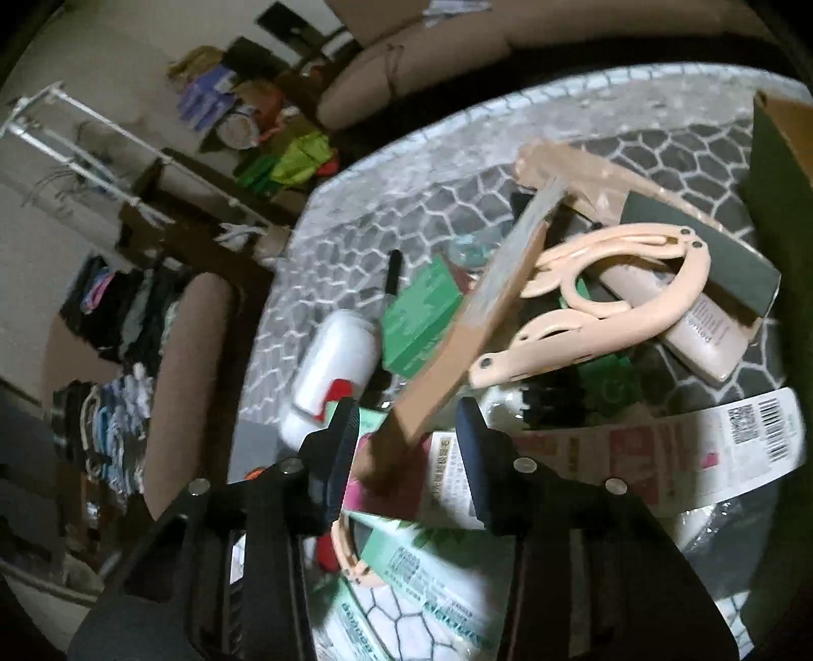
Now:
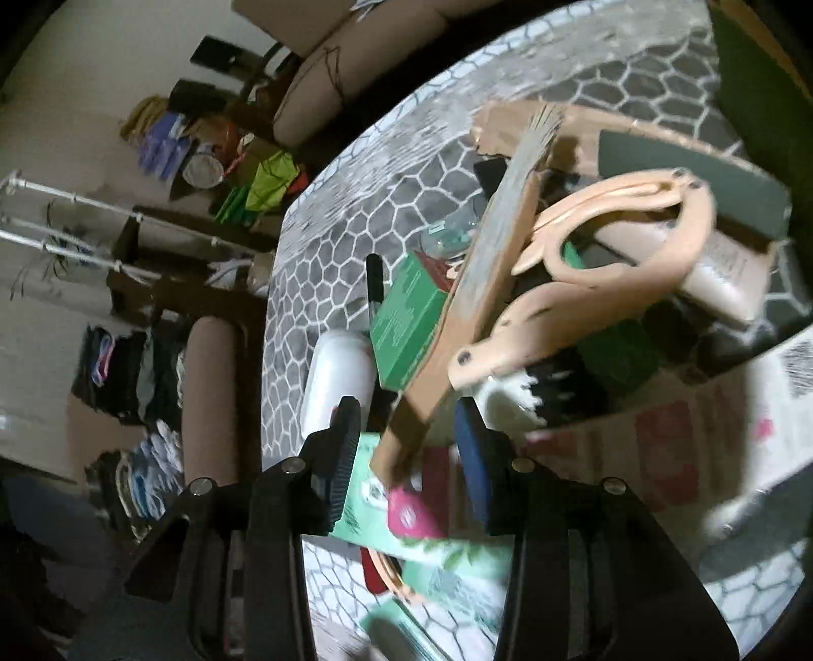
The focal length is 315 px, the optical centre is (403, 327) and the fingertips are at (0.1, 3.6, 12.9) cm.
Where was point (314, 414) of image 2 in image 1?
[308, 388]
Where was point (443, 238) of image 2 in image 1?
[467, 251]
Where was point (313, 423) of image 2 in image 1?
[305, 398]
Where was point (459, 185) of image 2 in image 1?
[491, 208]
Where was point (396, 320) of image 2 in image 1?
[412, 313]
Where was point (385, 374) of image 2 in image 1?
[389, 361]
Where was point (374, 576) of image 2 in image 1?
[329, 552]
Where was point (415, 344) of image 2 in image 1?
[425, 338]
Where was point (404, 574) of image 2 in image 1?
[362, 552]
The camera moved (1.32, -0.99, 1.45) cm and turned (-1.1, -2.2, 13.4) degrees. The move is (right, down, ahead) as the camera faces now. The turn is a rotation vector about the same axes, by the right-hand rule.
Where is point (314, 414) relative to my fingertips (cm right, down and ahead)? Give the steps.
In image 1: (308, 388)
Lens distortion: too large to triangulate
Depth by eye: about 18.0 cm
Right of the camera: about -5.4 cm
Down from the camera: about 5.2 cm
From the fingertips = (right, down, depth) - fingertips = (-5.4, 5.2, 18.0) - (0.1, 3.6, 12.9) = (-5.5, 1.6, 5.1) cm
Would the fingertips close on that exact spot? no
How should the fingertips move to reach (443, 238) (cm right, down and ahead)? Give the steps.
In image 1: (467, 251)
Lens distortion: small
Without the rotation = (467, 251) rotated by (1.1, 2.2, -13.4) degrees = (460, 230)
Shift in x = 460 - 443 = 17 px
Pixels from centre = 460 - 403 = 57 px
Depth = (focal length * move right - pixels from centre * move ahead) / shift = (315 * 1.32 - 57 * 1.45) / 17 = (415.8 - 82.65) / 17 = 333.15 / 17 = 19.6 cm
Right of the camera: about 2.6 cm
Down from the camera: about -5.7 cm
From the fingertips = (right, down, depth) - fingertips = (2.6, -5.7, 19.6) - (0.1, 3.6, 12.9) = (2.5, -9.3, 6.7) cm
Would the fingertips close on that exact spot? no
